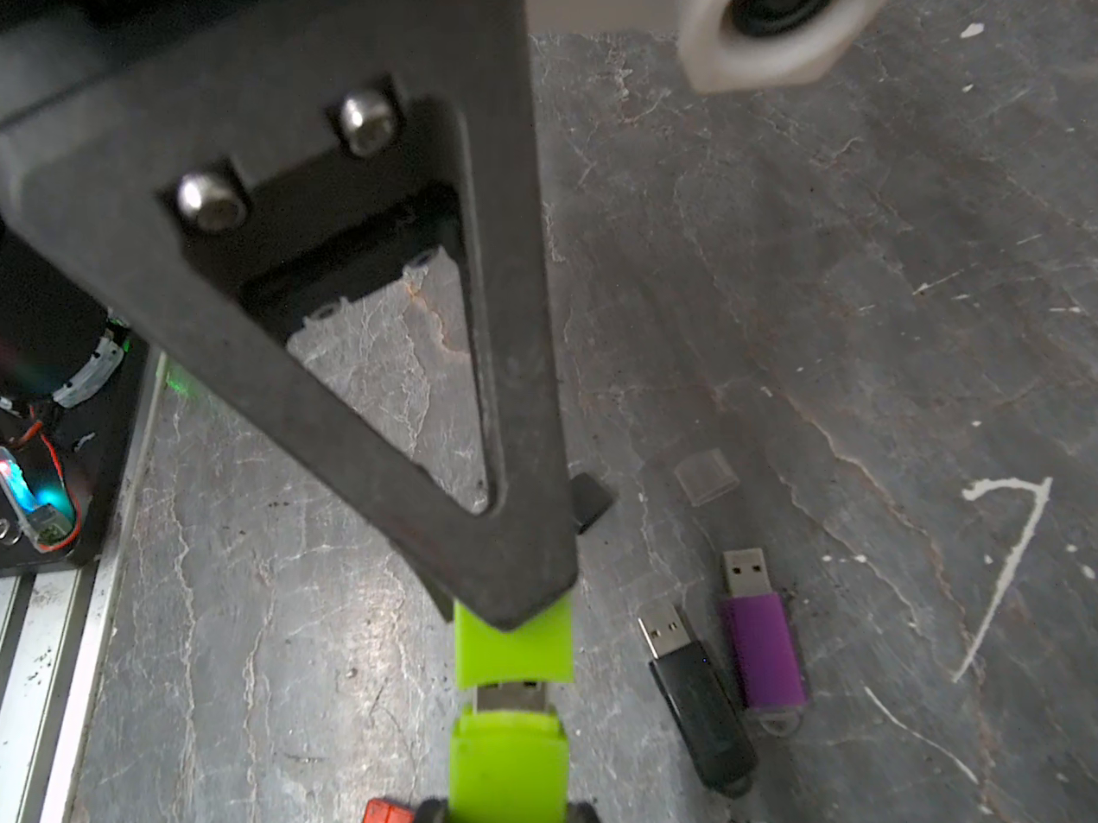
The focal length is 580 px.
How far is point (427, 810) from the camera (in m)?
0.091
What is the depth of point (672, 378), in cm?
22.1
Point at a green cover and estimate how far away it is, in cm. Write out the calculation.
Location: (513, 645)
Edge pixels: (456, 646), (572, 637)
Size in the image = sqrt((572 - 456)**2 + (646 - 637)**2) = 116 px
Physical size ~ 1.8 cm
Distance from the camera = focal length * physical size / size in the image = 580 * 1.8 / 116 = 9.0 cm
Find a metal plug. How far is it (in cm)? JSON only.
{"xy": [513, 697], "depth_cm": 9.1}
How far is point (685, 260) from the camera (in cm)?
23.9
